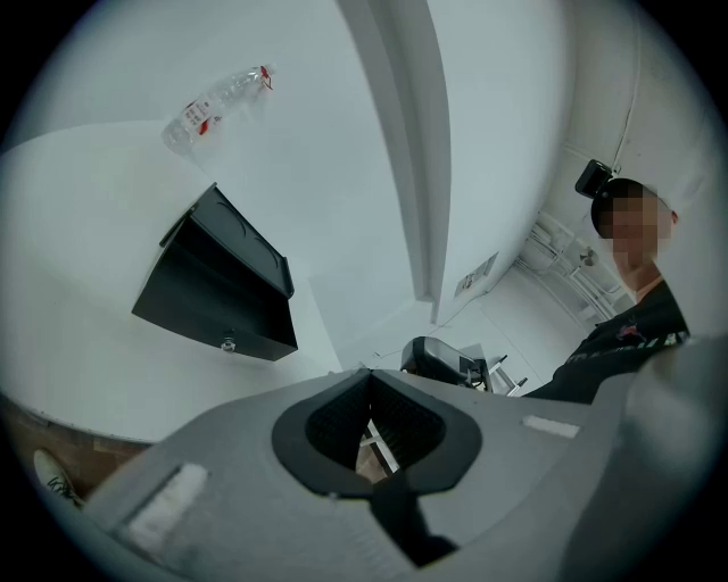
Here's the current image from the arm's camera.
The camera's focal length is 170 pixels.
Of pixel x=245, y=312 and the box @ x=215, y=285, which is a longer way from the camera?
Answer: Pixel x=245, y=312.
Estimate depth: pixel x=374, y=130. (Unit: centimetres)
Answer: 45cm.
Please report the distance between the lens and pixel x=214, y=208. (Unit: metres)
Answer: 0.21m.
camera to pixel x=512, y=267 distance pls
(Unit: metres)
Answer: 2.01m.
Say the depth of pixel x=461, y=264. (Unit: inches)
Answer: 43in.
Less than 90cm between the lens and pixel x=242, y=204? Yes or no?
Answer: Yes.
